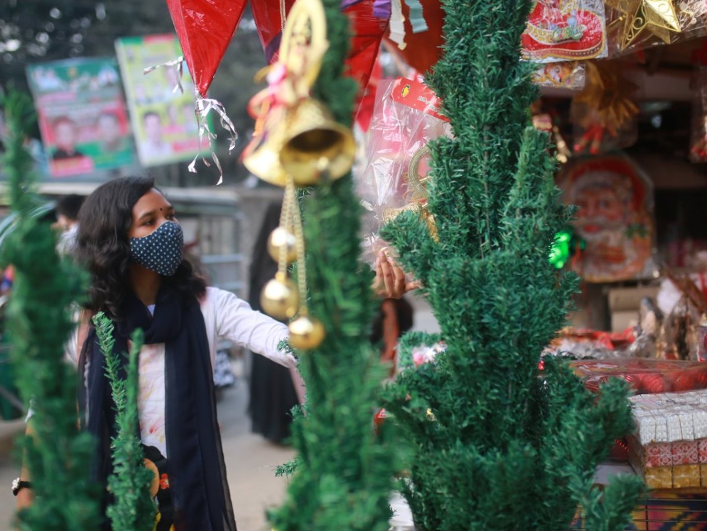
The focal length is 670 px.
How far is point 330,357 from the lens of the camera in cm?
101

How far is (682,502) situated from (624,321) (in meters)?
2.09

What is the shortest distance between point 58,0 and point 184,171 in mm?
3942

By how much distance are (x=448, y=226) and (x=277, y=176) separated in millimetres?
496

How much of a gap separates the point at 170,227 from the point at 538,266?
3.72 ft

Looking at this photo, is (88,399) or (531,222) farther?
(88,399)

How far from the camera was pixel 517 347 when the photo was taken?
1307 millimetres

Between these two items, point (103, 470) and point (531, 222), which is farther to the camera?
point (103, 470)

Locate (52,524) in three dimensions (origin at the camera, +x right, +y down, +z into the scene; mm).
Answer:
(-436, 375, 967)

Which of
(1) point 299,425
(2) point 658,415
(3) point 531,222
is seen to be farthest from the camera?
(2) point 658,415

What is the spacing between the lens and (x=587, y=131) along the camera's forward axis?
12.4ft

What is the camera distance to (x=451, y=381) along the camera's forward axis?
137 centimetres

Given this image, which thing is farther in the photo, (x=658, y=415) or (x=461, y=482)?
(x=658, y=415)

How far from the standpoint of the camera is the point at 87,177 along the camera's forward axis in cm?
1333

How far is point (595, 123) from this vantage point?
362 centimetres

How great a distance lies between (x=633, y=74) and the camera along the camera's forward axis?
3483 mm

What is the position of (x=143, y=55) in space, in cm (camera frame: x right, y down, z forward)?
(-271, -271, 864)

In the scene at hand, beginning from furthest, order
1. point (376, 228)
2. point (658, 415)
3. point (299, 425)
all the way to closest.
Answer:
point (376, 228) > point (658, 415) > point (299, 425)

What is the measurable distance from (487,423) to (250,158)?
70 centimetres

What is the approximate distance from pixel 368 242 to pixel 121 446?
944 millimetres

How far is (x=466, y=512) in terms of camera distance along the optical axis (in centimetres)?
127

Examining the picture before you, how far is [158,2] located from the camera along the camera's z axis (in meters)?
11.2

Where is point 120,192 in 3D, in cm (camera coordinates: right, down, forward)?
(-71, -22, 204)
